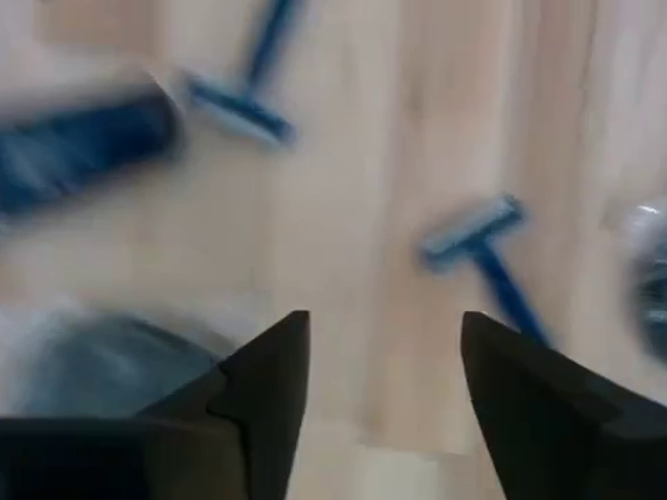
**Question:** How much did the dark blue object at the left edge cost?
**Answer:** The photo can't tell us that.

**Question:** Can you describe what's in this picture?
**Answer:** A blurry view past two black gripper fingers shows two blue razors, a dark blue object and some dark items that look wrapped in clear plastic, all on a pale wooden surface.

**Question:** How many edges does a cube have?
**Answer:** Twelve edges.

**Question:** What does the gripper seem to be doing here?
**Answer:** It may be moving in to pick up one of the items on the wooden surface.

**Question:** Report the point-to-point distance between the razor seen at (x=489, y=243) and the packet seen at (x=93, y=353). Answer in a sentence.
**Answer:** I get 16.1 cm.

